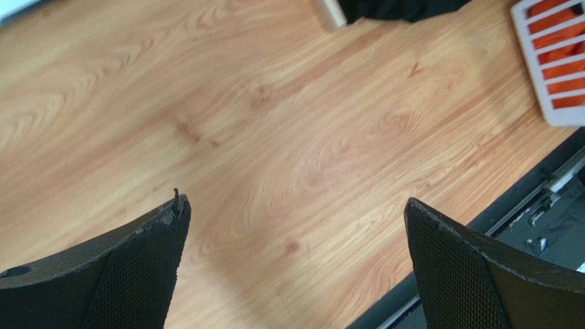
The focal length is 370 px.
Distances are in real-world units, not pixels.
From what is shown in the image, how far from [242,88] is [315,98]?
0.08m

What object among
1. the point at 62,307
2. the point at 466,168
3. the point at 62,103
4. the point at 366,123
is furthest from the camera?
the point at 466,168

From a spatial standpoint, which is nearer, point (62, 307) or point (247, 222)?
point (62, 307)

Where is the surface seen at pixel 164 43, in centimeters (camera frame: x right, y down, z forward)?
(-13.5, -12.7, 38.2)

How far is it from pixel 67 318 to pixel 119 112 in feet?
1.11

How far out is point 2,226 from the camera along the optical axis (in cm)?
34.5

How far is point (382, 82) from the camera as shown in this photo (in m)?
0.44

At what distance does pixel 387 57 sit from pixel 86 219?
37.9 centimetres

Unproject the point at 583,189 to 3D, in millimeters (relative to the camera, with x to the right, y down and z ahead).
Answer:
(418, 35, 513)

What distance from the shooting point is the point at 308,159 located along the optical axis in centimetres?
41.8

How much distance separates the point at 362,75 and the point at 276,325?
304 mm

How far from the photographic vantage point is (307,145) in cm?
41.8

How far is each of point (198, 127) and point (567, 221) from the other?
514 millimetres

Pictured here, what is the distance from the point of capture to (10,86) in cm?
34.8

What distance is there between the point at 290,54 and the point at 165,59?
136 millimetres

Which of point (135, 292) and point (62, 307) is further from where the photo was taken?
point (135, 292)

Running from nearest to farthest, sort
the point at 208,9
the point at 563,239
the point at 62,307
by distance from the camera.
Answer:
the point at 62,307 → the point at 208,9 → the point at 563,239

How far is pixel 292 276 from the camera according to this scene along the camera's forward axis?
0.41m

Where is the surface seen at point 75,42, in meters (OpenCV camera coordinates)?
(-0.216, -0.121, 0.361)

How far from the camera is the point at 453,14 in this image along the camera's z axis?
468 mm

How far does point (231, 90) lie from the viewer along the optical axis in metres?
0.40

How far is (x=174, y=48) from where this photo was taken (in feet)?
1.26
